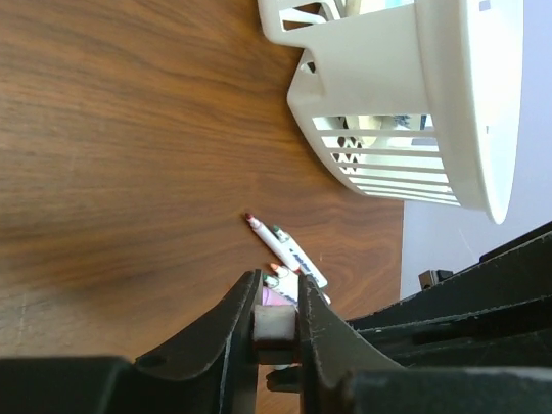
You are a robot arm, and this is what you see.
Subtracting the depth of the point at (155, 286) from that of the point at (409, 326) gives -103 millimetres.
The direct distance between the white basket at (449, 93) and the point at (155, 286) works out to 214 millimetres.
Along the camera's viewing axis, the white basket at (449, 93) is 240 millimetres out.
